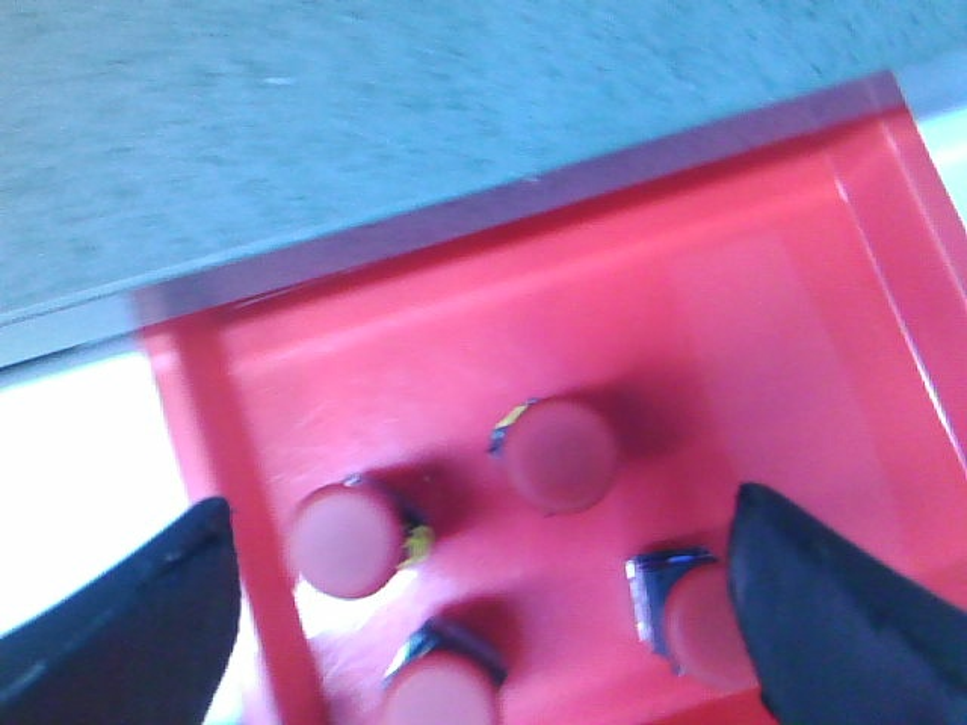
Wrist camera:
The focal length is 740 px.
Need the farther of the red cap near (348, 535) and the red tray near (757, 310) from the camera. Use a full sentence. Measured from the camera, the farther of the red cap near (348, 535) and the red tray near (757, 310) is the red tray.
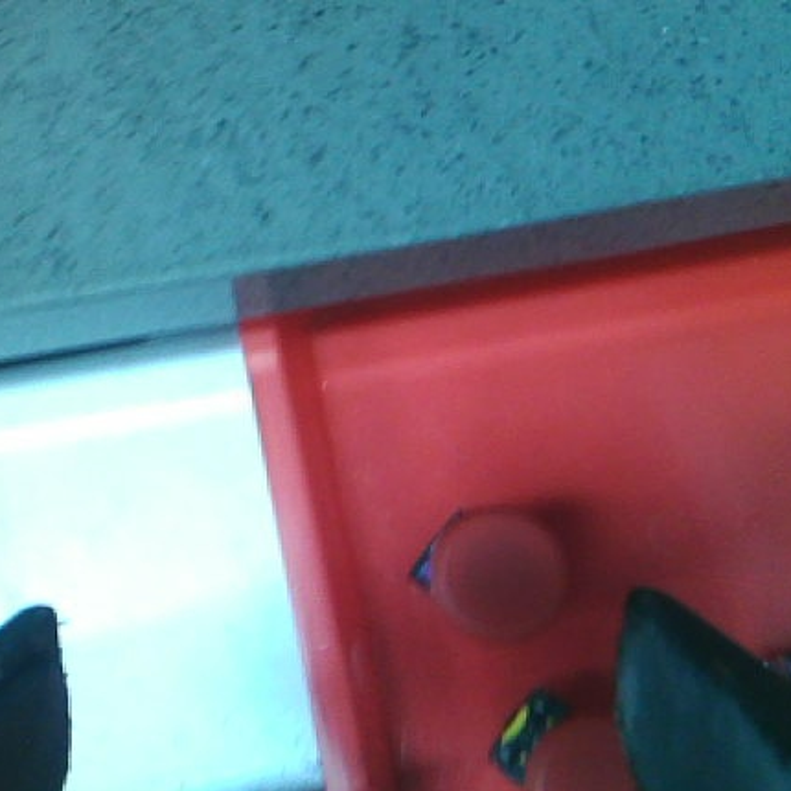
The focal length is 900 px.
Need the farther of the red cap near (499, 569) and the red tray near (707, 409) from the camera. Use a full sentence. Measured from the camera, the farther of the red cap near (499, 569) and the red tray near (707, 409) is the red tray.
